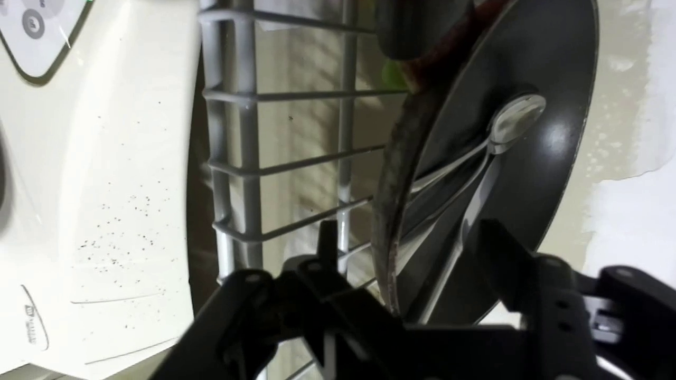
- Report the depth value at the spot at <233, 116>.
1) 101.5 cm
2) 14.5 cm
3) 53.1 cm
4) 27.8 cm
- 2)
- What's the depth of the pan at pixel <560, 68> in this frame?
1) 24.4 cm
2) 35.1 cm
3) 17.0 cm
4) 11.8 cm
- 1)
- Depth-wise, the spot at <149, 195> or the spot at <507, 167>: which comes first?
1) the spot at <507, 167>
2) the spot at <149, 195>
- 1)
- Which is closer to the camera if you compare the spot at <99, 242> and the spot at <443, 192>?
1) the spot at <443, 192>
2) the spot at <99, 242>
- 1)
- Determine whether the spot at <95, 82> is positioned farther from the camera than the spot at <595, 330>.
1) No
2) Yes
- 2)
